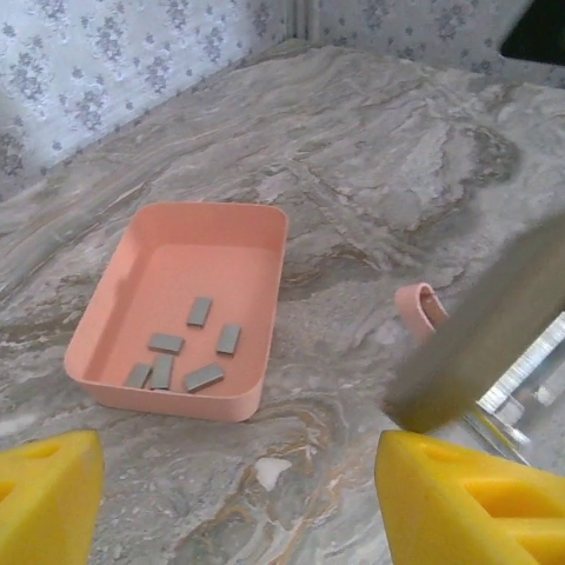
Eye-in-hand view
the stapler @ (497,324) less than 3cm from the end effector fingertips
No
